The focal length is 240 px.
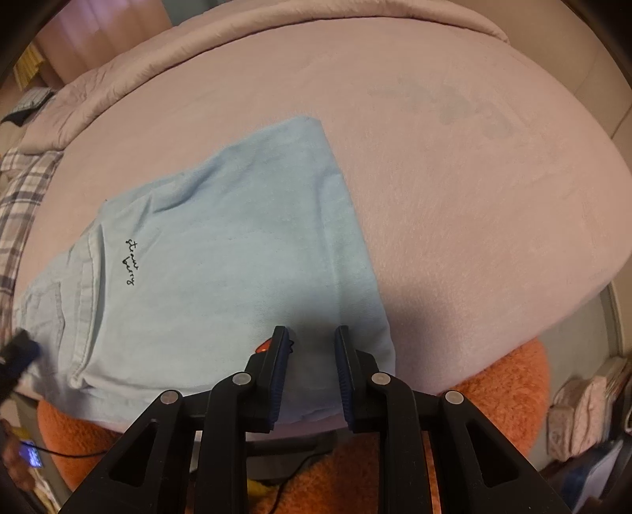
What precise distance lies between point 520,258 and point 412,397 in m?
0.122

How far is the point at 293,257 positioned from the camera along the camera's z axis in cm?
14.3

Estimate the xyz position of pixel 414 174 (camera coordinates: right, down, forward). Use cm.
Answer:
(6.7, -6.9, 14.8)

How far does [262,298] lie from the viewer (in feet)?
0.453

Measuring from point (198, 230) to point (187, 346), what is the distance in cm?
7.9

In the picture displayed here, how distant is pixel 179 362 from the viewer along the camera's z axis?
13.1 cm

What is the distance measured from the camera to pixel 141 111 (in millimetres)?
294

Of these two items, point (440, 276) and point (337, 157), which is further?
point (337, 157)

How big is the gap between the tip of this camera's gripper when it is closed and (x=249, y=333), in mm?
38

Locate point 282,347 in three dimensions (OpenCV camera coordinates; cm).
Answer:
(-1.4, 3.1, 10.2)

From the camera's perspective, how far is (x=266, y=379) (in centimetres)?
8.0

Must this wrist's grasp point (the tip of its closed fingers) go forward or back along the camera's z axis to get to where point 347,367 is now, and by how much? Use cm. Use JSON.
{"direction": "back", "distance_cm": 4.1}

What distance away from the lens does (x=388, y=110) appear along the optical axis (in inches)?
7.02

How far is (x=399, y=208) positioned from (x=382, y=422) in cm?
11.8

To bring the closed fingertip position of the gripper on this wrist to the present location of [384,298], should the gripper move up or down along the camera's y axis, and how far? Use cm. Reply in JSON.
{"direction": "up", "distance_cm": 2.5}

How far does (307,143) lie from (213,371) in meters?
0.171

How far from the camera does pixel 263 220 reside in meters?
0.151

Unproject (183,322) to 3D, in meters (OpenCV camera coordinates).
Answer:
(-0.084, 0.030, 0.139)

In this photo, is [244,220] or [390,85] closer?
[244,220]

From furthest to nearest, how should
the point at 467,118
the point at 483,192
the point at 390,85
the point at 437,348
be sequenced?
the point at 390,85, the point at 467,118, the point at 483,192, the point at 437,348

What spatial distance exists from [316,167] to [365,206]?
48 millimetres

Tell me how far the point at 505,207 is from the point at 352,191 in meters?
0.112

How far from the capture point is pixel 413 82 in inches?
7.73

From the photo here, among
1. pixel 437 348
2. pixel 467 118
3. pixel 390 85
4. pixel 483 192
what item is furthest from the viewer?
pixel 390 85

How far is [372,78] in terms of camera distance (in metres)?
0.206

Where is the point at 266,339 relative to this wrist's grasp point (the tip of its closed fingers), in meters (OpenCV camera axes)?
(-0.028, -0.002, 0.001)
